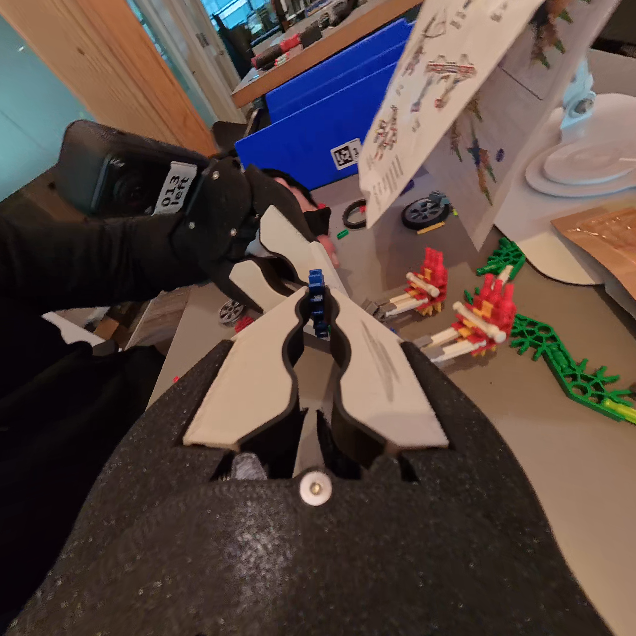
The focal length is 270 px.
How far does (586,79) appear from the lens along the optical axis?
0.23 metres

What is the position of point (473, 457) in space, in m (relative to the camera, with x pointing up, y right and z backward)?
(-0.032, 0.035, -0.061)

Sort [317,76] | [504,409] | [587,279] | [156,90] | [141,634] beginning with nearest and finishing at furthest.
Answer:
1. [141,634]
2. [504,409]
3. [587,279]
4. [317,76]
5. [156,90]

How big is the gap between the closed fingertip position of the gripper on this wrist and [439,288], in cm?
9.5

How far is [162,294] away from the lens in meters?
2.13

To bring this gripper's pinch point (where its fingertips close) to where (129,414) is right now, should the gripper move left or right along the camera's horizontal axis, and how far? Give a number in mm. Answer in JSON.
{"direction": "left", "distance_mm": 252}

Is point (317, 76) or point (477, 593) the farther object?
point (317, 76)

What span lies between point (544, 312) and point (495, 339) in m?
0.06

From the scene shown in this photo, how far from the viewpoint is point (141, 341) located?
634 millimetres

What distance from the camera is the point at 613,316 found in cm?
16.2

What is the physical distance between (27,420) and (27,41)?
2.604 ft

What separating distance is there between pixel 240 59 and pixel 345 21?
4.58m

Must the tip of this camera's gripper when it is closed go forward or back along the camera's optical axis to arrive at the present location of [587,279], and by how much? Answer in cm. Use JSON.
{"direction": "forward", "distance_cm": 2.5}

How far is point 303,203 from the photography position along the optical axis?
0.816ft

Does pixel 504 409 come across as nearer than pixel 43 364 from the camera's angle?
Yes

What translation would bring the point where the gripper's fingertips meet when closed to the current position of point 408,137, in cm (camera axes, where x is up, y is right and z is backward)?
(9.3, 5.4, -0.7)

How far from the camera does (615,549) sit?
0.369 feet

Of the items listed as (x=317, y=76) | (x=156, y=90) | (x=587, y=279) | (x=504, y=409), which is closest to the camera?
(x=504, y=409)

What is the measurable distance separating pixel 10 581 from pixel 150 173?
38.4 cm

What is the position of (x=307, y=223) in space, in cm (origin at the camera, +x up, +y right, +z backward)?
(7.0, -0.8, -19.8)

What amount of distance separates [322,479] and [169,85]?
3.118ft

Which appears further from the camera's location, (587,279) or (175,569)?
(587,279)

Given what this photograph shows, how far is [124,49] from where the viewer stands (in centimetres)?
57.3

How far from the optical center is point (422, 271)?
201mm

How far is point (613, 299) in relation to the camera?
0.549 ft

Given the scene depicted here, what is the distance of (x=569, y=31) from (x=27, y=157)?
8.522 feet

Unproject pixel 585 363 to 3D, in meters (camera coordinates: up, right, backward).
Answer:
(-0.025, 0.148, -0.148)
